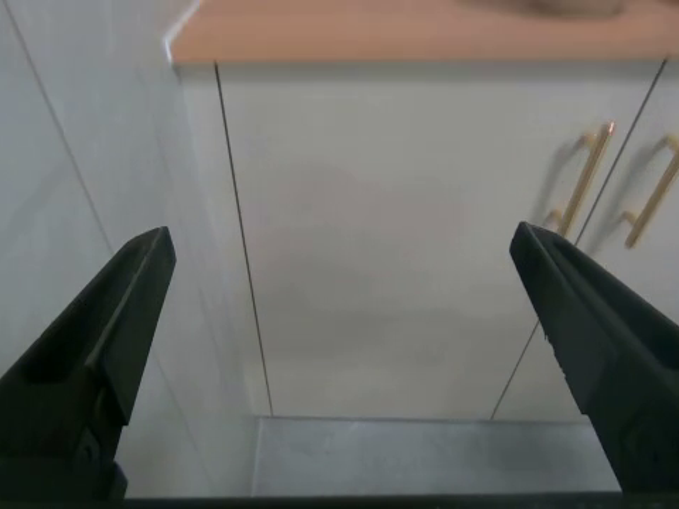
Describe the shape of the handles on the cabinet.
Long, thin straight bars
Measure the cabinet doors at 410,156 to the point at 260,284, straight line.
23.6 cm
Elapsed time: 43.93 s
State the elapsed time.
43.93 s
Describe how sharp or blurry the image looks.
Soft and slightly blurry
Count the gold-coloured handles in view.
There are two gold-coloured handles.
